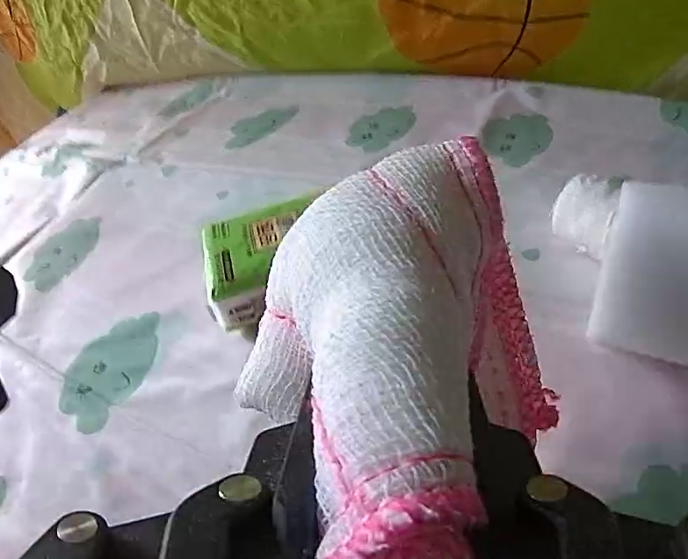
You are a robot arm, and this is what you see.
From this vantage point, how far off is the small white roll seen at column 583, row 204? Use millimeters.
210 millimeters.
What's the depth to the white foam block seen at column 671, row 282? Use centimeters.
15.4 centimeters.
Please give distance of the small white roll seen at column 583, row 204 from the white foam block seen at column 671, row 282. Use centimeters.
6.5 centimeters.
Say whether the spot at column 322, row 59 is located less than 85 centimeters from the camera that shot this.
Yes.
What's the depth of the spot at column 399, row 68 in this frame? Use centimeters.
38.7 centimeters.
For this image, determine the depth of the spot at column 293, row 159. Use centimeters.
33.9 centimeters.
